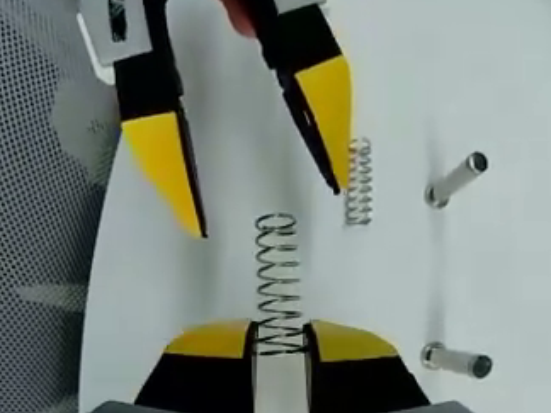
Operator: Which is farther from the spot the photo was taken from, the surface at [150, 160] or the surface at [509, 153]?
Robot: surface at [509, 153]
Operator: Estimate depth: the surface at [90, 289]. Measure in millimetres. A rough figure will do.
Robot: 200
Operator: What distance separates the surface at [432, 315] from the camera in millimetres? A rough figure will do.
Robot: 197
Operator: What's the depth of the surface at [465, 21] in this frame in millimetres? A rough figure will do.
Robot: 279
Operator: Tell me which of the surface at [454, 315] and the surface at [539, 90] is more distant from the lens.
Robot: surface at [539, 90]
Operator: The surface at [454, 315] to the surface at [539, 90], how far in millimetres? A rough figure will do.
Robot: 226
